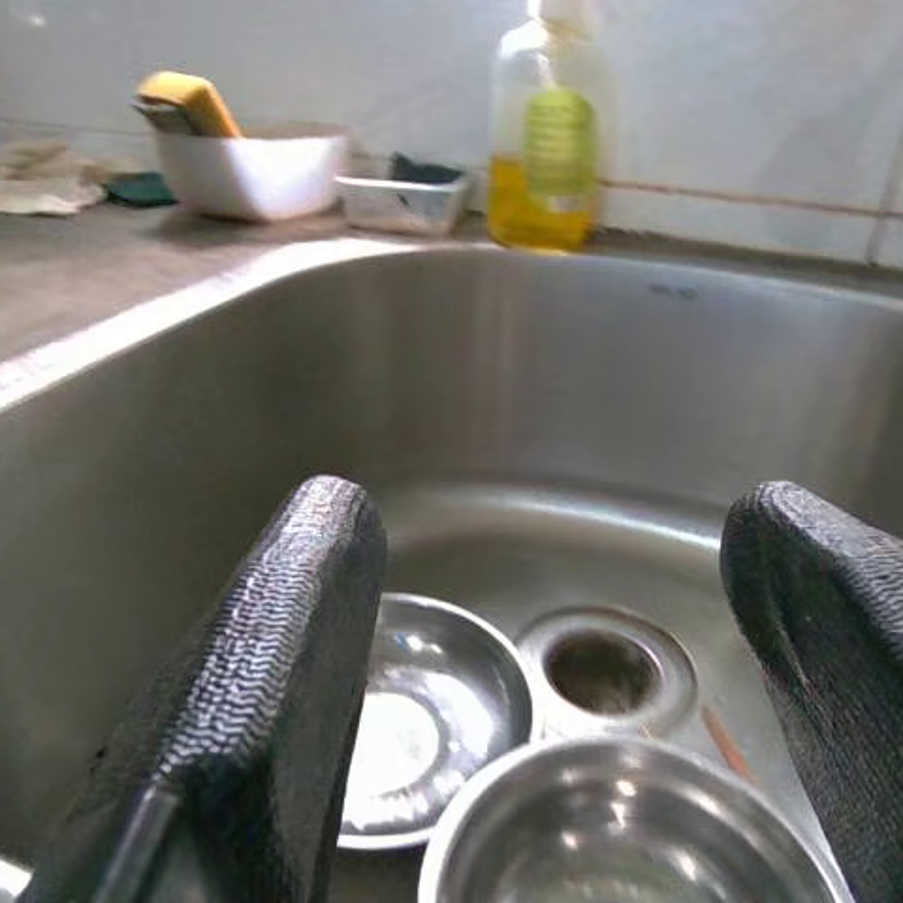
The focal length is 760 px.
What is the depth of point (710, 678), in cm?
43.4
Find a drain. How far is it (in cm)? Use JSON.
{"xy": [599, 668], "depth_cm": 43.9}
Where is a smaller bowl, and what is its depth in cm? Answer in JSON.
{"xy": [631, 826], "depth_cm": 32.6}
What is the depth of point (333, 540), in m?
0.080
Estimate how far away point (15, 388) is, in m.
0.264
